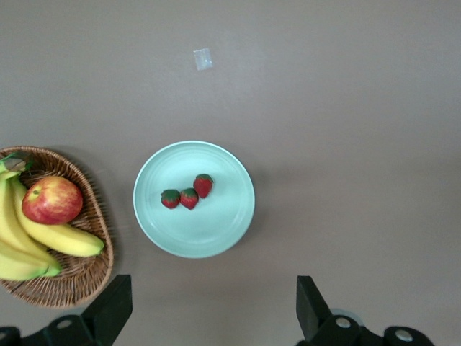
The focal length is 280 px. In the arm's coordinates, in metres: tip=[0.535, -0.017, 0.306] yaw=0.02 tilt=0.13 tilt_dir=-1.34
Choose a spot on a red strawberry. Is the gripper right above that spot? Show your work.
Red strawberry: pixel (204, 182)
Going straight down, the gripper lands at: (221, 172)
Gap right in the image ≈ -0.027 m
Gap up in the image ≈ -0.008 m
Image right, in the arm's axes = (cos(yaw), sin(yaw)) = (cos(0.02), sin(0.02)) = (1.000, 0.020)
Image up, in the arm's axes = (-sin(yaw), cos(yaw)) = (-0.020, 1.000)
Move = gap right · image right + gap up · image up = -0.027 · (1.000, 0.020) + (-0.008) · (-0.020, 1.000) = (-0.027, -0.009) m
New position = tip + move = (0.535, -0.017) + (-0.027, -0.009) = (0.508, -0.026) m
Distance to move = √((-0.027)² + (-0.009)²) = 0.028 m
Lined up (within 0.02 m)? 0.028 ≥ 0.02, so no
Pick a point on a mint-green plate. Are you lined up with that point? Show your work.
Mint-green plate: pixel (200, 232)
Going straight down, the gripper lands at: (221, 172)
Gap right in the image ≈ -0.039 m
Gap up in the image ≈ -0.105 m
Image right, in the arm's axes = (cos(yaw), sin(yaw)) = (cos(0.02), sin(0.02)) = (1.000, 0.020)
Image up, in the arm's axes = (-sin(yaw), cos(yaw)) = (-0.020, 1.000)
Move = gap right · image right + gap up · image up = -0.039 · (1.000, 0.020) + (-0.105) · (-0.020, 1.000) = (-0.037, -0.106) m
New position = tip + move = (0.535, -0.017) + (-0.037, -0.106) = (0.498, -0.123) m
Distance to move = √((-0.037)² + (-0.106)²) = 0.112 m
Lined up (within 0.02 m)? 0.112 ≥ 0.02, so no
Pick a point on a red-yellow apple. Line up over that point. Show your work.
Red-yellow apple: pixel (53, 201)
Going straight down, the gripper lands at: (221, 172)
Gap right in the image ≈ -0.242 m
Gap up in the image ≈ -0.022 m
Image right, in the arm's axes = (cos(yaw), sin(yaw)) = (cos(0.02), sin(0.02)) = (1.000, 0.020)
Image up, in the arm's axes = (-sin(yaw), cos(yaw)) = (-0.020, 1.000)
Move = gap right · image right + gap up · image up = -0.242 · (1.000, 0.020) + (-0.022) · (-0.020, 1.000) = (-0.242, -0.027) m
New position = tip + move = (0.535, -0.017) + (-0.242, -0.027) = (0.293, -0.044) m
Distance to move = √((-0.242)² + (-0.027)²) = 0.244 m
Lined up before the move (within 0.02 m)? 0.244 ≥ 0.02, so no
